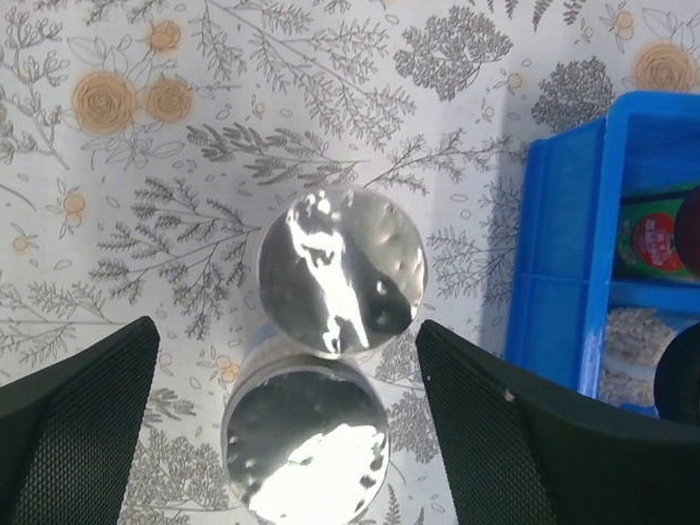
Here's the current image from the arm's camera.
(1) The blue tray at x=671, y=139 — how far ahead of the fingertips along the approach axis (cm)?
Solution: 13.2 centimetres
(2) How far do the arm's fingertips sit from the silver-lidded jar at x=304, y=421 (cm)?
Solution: 3.2 centimetres
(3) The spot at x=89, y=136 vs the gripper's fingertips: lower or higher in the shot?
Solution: higher
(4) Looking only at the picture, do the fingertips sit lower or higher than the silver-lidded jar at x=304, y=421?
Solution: higher
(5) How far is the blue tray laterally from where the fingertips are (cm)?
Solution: 20.3 centimetres to the right
